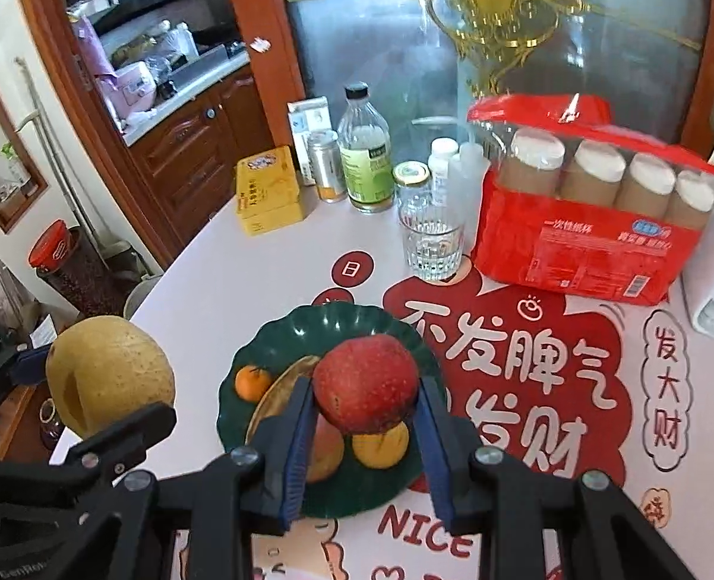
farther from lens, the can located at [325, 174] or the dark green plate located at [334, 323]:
The can.
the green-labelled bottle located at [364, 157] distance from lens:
18.7 in.
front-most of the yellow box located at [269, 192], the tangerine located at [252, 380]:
The tangerine.
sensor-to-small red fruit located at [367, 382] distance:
4.2 in.
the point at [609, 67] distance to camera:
12.9 in.
